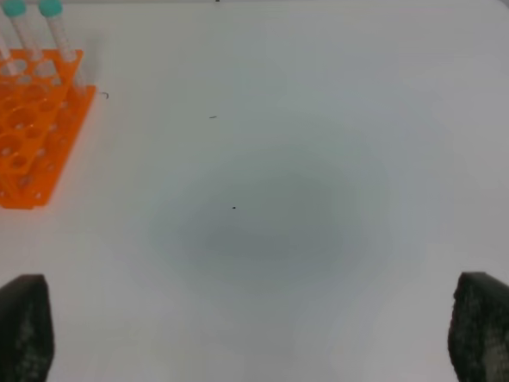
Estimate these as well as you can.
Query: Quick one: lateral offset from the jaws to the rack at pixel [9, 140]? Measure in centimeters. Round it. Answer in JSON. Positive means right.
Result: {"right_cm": -21}
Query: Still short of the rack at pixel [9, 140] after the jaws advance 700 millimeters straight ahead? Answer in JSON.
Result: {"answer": false}
